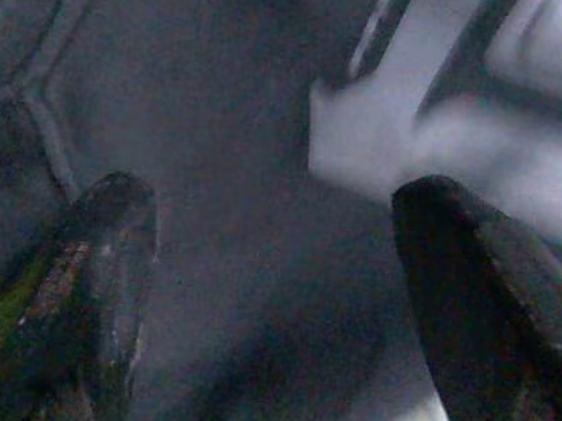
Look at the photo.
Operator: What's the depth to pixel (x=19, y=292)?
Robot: That's 6.1 cm.
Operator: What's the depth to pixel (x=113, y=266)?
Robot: That's 7.3 cm.
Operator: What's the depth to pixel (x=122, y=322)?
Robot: That's 7.6 cm.
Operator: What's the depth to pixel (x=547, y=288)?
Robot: That's 6.4 cm.
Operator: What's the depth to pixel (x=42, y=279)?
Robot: That's 6.2 cm.
